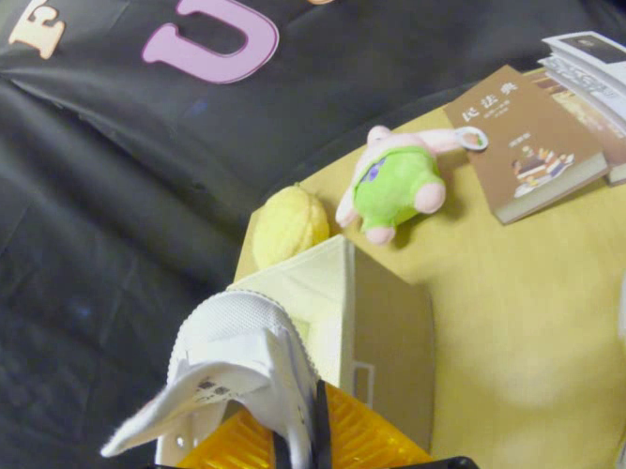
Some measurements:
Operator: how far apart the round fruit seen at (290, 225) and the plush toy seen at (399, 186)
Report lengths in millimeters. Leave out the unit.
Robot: 203
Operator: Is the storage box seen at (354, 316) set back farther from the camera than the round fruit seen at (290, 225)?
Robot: no
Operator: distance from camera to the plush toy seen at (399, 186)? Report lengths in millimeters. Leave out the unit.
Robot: 373
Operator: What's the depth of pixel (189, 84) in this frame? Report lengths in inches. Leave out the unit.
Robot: 26.6
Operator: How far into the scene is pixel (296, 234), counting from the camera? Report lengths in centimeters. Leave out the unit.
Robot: 49.8
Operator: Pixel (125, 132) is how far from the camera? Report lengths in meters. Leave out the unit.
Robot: 0.774
